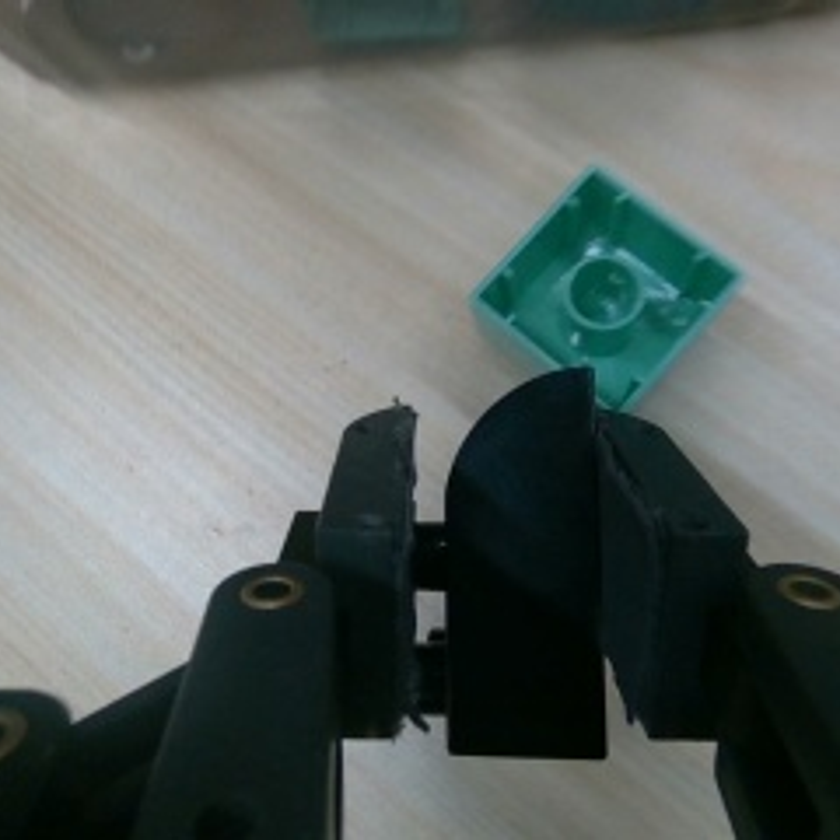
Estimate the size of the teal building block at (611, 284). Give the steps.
Real size: about 3.1 cm
Opposite edges: (538, 363), (669, 223)
Size in the image = sqrt((669 - 538)^2 + (363 - 223)^2) = 192 px
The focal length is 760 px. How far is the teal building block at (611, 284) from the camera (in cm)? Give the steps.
Distance = focal length * real size / size in the image = 760 * 3.1 / 192 = 12.3 cm
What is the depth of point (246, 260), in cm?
15.7
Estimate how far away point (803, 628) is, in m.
0.065
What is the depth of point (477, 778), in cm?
13.2
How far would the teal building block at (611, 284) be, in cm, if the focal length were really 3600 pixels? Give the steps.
Distance = focal length * real size / size in the image = 3600 * 3.1 / 192 = 58.1 cm
